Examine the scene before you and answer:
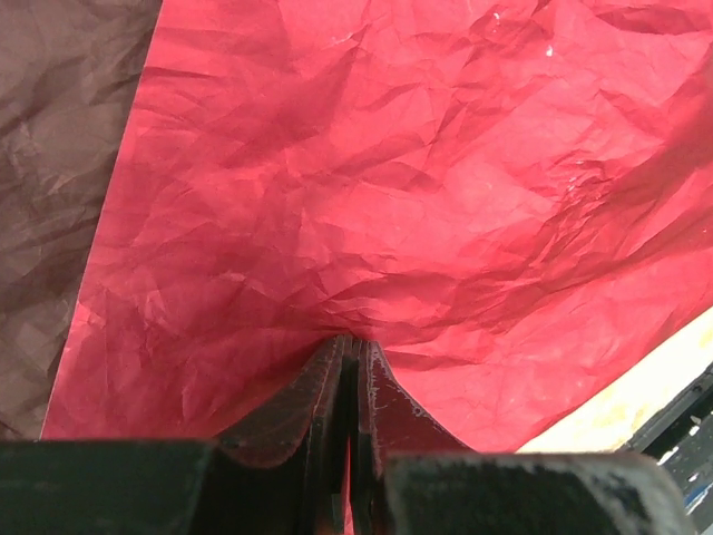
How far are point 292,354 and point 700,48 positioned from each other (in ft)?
0.561

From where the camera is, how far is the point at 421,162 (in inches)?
5.49

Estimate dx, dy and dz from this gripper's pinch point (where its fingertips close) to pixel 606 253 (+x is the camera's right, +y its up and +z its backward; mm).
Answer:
(94, 30, -27)

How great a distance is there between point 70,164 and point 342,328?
0.082 metres

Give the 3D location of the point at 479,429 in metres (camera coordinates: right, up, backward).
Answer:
(0.048, -0.063, -0.185)

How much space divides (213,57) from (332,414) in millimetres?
81

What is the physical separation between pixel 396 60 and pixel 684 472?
0.315m

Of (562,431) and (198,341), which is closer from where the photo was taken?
(198,341)

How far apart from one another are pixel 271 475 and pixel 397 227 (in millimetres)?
107

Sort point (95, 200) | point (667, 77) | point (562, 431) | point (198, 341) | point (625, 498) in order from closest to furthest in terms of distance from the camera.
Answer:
point (625, 498), point (95, 200), point (198, 341), point (667, 77), point (562, 431)

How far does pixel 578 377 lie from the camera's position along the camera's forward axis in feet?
0.637

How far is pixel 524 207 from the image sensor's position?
0.154 m

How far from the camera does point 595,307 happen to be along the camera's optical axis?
0.185 meters

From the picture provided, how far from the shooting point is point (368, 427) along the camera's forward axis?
8.0 centimetres

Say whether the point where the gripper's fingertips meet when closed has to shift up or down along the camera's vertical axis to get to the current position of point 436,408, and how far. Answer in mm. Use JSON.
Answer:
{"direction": "down", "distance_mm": 26}

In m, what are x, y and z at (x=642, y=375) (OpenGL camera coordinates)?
(0.146, -0.055, -0.238)

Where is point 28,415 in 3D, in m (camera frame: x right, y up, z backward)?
(-0.082, -0.037, -0.123)

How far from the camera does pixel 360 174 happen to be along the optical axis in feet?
0.439

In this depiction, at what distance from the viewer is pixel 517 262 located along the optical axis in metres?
0.159

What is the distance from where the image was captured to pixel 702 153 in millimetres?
175

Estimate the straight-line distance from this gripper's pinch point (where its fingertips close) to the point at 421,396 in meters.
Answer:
0.038

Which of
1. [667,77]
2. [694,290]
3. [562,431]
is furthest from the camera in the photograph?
[562,431]

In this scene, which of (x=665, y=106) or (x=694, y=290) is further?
(x=694, y=290)

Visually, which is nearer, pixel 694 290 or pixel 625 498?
pixel 625 498

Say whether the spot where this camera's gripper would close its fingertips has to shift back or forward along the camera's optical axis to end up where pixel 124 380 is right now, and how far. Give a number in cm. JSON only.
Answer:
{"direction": "back", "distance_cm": 2.1}

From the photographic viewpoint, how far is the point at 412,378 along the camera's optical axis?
0.540 feet

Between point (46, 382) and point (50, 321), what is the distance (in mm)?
17
